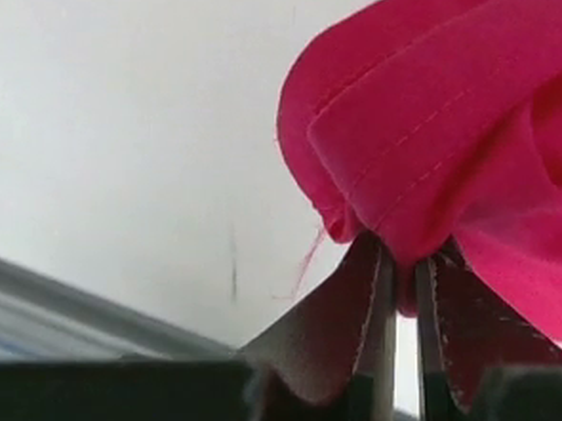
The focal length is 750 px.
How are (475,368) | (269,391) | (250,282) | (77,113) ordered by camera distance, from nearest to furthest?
(269,391) → (475,368) → (77,113) → (250,282)

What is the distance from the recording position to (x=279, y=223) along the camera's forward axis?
335 millimetres

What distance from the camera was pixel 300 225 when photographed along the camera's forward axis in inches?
12.94

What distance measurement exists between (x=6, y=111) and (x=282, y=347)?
1.026 feet

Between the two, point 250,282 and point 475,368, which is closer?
point 475,368

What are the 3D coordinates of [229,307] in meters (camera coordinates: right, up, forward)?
(-0.025, -0.050, 0.408)

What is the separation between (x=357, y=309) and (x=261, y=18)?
0.581ft

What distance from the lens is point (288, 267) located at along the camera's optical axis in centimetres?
35.8

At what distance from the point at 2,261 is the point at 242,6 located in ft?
0.926

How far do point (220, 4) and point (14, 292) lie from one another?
0.279m

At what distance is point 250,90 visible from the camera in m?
0.280

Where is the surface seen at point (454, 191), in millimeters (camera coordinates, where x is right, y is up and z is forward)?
(30, 3, 126)

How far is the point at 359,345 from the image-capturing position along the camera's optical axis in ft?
0.269

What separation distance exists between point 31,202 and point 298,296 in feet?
0.495

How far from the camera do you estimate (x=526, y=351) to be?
0.078m

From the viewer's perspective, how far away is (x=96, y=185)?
379 mm

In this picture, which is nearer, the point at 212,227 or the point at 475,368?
the point at 475,368

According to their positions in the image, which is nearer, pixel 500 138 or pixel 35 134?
pixel 500 138

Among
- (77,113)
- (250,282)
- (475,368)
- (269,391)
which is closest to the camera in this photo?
(269,391)

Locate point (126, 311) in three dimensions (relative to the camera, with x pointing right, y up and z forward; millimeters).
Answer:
(-84, -56, 449)

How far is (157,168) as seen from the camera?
345 millimetres

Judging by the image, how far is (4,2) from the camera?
1.010ft

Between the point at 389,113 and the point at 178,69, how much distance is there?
0.179 m
